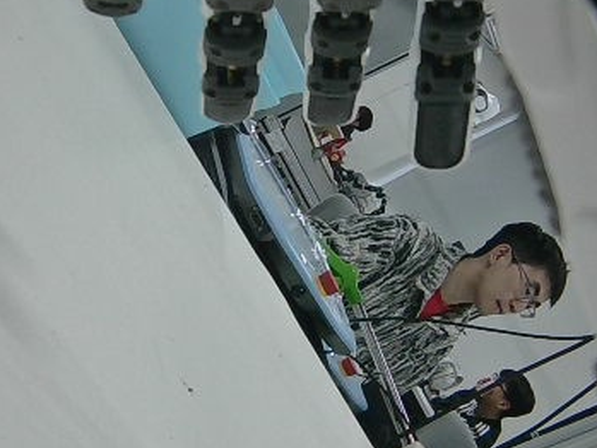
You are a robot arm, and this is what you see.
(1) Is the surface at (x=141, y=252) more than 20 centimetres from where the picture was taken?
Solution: yes
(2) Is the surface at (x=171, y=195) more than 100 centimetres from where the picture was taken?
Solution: no
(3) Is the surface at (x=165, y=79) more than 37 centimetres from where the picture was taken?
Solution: yes
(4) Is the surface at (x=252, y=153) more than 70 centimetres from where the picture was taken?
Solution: yes
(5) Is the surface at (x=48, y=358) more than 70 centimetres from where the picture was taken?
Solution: no
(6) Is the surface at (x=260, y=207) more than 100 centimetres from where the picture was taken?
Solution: no
